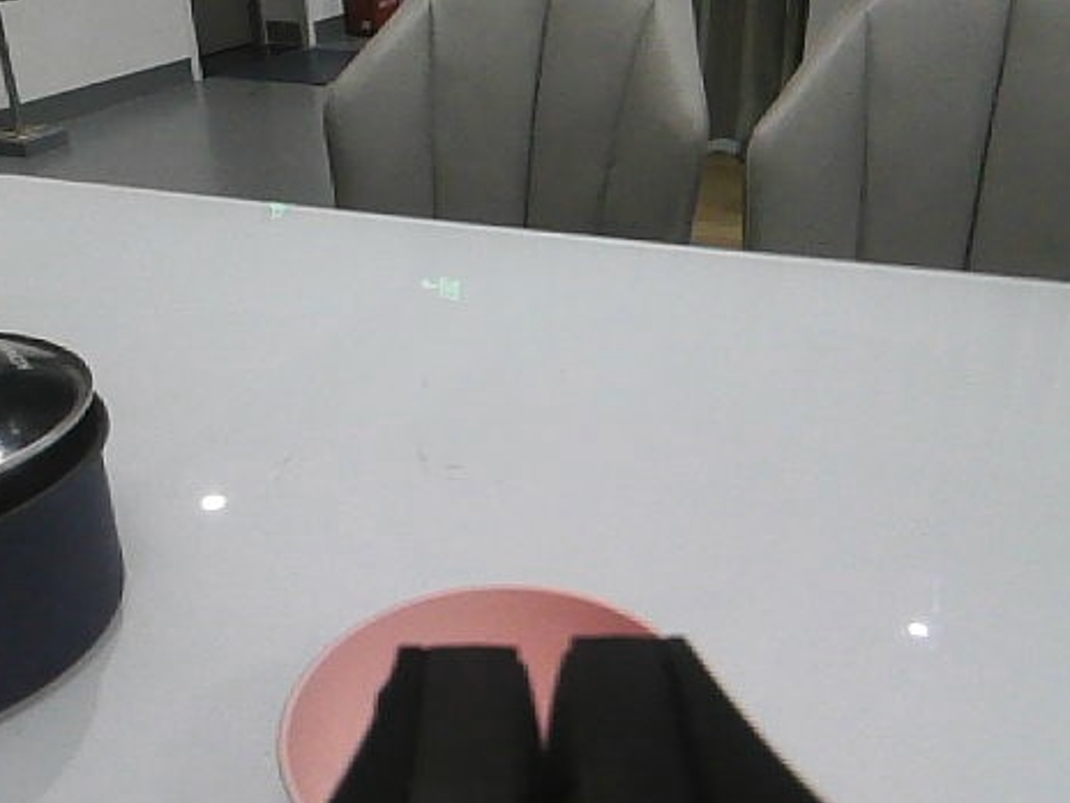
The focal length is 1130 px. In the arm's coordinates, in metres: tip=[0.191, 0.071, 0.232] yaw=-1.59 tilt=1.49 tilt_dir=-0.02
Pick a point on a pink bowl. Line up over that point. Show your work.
Pink bowl: at (536, 621)
Going straight down, the gripper lands at: (546, 728)
Error right in the image: about -0.007 m
Error up in the image: about 0.245 m
Image right, in the arm's axes = (cos(yaw), sin(yaw)) = (cos(-1.59), sin(-1.59)) = (-0.019, -1.000)
Image up, in the arm's axes = (-sin(yaw), cos(yaw)) = (1.000, -0.019)
Move = error right * image right + error up * image up = -0.007 * (-0.019, -1.000) + 0.245 * (1.000, -0.019) = (0.245, 0.002) m
Goal = tip + move = (0.191, 0.071) + (0.245, 0.002) = (0.436, 0.073) m
Distance to move = sqrt(0.245^2 + 0.002^2) = 0.245 m
Lined up before moving (within 0.02 m)? 0.245 >= 0.02, so no
